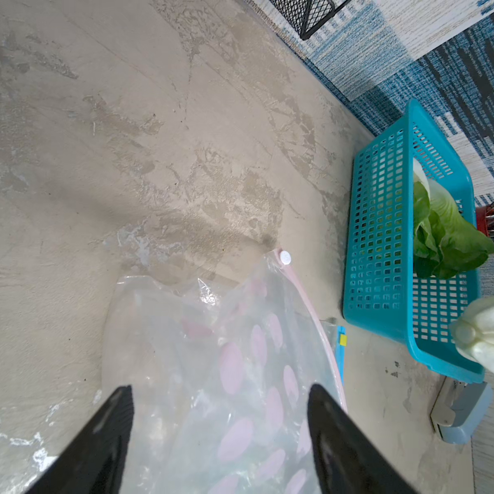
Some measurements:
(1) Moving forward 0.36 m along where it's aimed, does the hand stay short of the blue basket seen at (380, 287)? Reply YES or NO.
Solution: NO
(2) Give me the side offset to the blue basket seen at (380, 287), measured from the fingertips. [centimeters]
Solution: right 20.7 cm
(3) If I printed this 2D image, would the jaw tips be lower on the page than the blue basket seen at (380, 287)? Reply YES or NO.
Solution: YES
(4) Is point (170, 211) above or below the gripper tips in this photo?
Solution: above
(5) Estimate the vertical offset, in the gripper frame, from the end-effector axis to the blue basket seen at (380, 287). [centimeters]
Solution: down 12.5 cm
